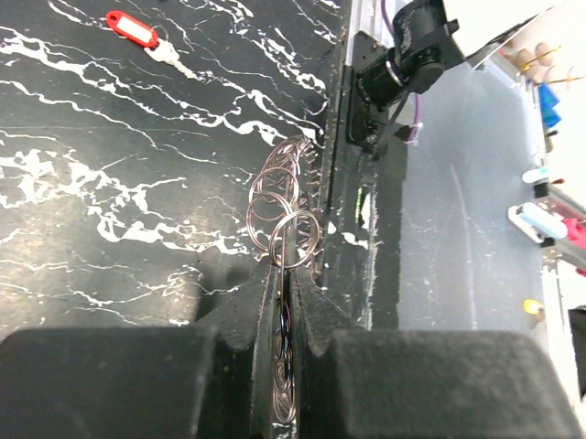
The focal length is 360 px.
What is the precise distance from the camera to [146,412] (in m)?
0.029

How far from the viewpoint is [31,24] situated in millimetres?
306

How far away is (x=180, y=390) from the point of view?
30 mm

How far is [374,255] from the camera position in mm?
450

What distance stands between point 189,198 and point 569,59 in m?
2.771

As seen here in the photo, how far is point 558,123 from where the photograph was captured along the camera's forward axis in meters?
2.191

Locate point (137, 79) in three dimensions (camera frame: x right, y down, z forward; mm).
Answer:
(-144, -138, 344)

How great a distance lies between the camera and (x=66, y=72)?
0.311 metres

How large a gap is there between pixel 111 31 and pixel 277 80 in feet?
0.610

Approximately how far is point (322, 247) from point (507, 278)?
15.58 inches

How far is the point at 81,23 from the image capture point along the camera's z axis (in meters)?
0.328

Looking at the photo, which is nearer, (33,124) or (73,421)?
(73,421)

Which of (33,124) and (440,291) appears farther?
(440,291)

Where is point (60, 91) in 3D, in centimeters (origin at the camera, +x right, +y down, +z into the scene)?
(-19.4, -11.3, 30.5)

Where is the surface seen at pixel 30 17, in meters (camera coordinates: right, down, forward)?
(-0.221, -0.177, 0.307)

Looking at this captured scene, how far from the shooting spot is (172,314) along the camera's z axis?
309 mm

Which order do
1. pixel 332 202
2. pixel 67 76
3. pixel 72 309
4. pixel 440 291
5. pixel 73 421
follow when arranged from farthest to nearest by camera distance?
1. pixel 440 291
2. pixel 332 202
3. pixel 67 76
4. pixel 72 309
5. pixel 73 421

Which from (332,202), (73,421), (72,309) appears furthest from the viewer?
(332,202)

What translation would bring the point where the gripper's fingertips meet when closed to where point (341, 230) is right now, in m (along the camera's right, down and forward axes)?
(0.068, -0.008, 0.286)

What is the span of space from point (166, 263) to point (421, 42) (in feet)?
1.169

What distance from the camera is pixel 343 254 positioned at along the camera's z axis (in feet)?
1.407

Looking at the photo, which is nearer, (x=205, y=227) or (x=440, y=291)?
(x=205, y=227)

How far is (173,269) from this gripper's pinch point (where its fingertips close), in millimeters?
198

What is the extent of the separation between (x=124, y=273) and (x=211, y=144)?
155mm

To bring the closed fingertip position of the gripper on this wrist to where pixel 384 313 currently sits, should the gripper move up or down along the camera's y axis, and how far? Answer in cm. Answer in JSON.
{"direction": "down", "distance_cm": 9.2}

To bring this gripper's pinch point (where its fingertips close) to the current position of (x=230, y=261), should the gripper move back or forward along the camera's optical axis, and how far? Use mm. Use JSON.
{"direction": "forward", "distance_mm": 200}

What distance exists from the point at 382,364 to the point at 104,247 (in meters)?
0.307
